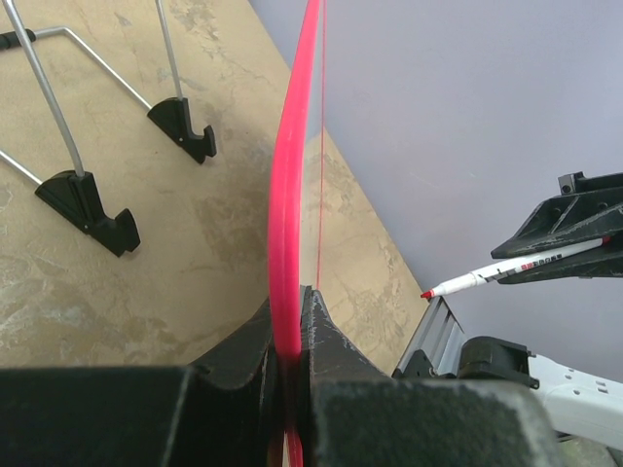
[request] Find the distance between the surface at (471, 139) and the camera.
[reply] about 62.6 cm
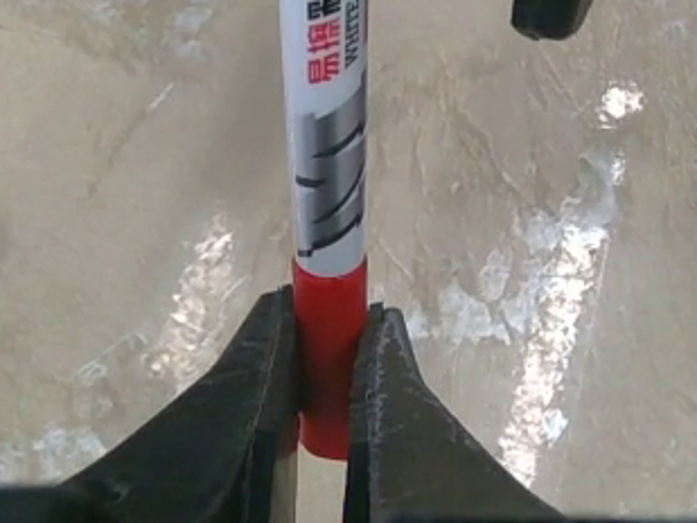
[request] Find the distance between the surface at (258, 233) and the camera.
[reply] about 28.5 cm
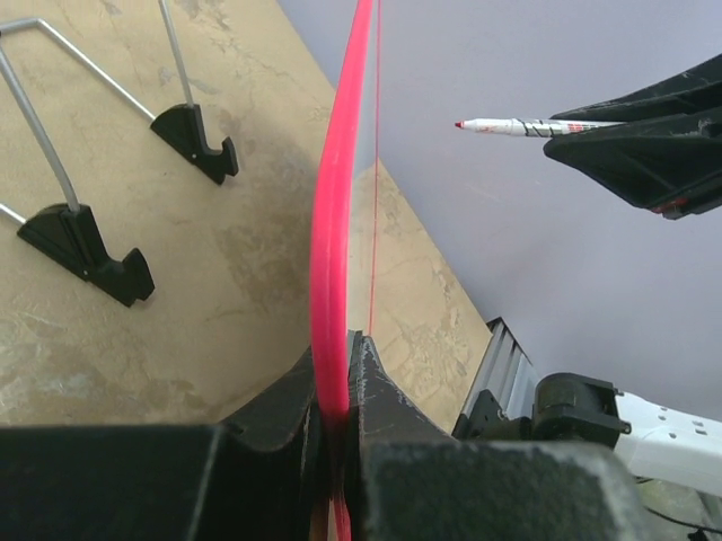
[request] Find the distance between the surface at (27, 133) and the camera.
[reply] about 27.6 cm
